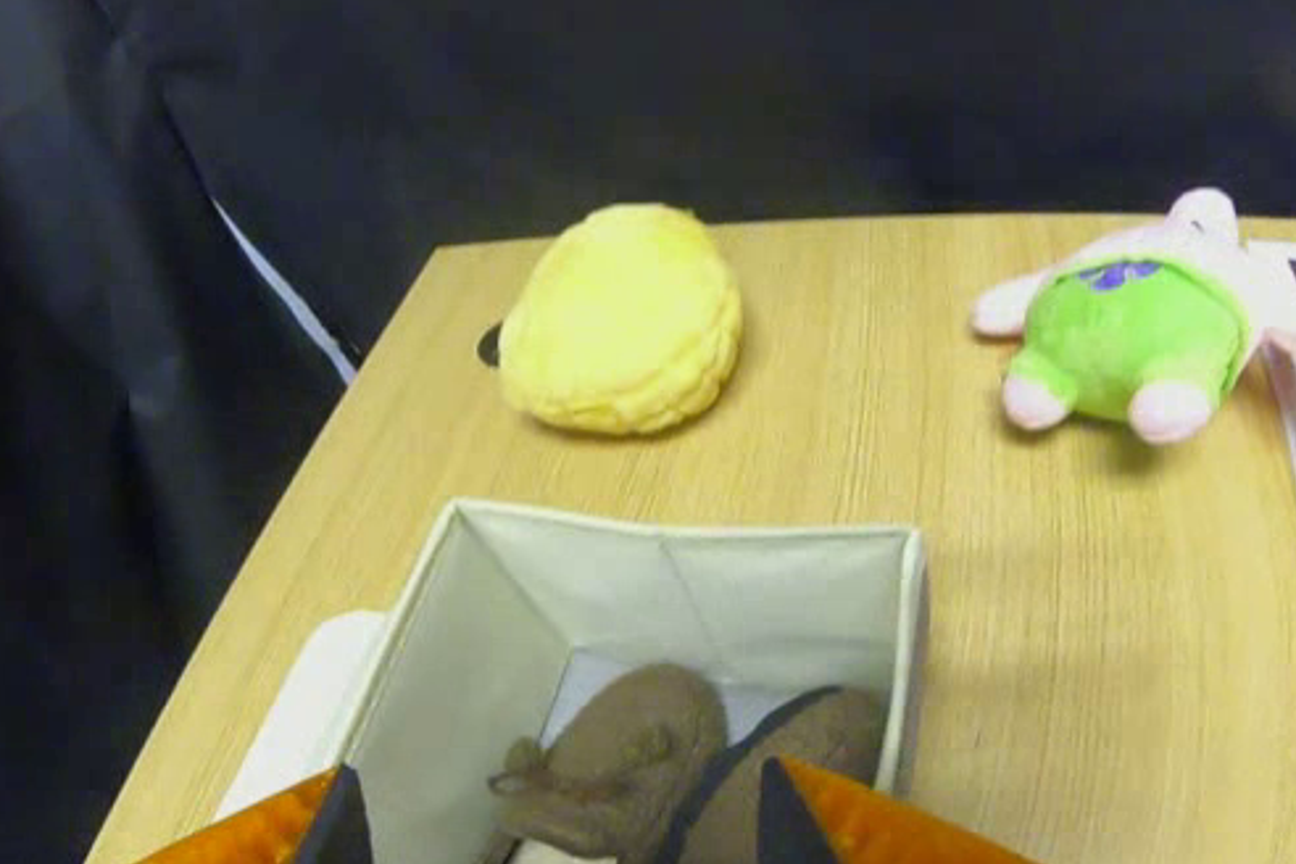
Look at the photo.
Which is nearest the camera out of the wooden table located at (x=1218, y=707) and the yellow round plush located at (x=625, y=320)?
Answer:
wooden table
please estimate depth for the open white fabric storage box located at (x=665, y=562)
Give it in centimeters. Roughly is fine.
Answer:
31
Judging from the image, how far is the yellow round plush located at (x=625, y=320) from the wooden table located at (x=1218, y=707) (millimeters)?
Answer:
394
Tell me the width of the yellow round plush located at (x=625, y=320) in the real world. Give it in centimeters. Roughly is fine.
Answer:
15
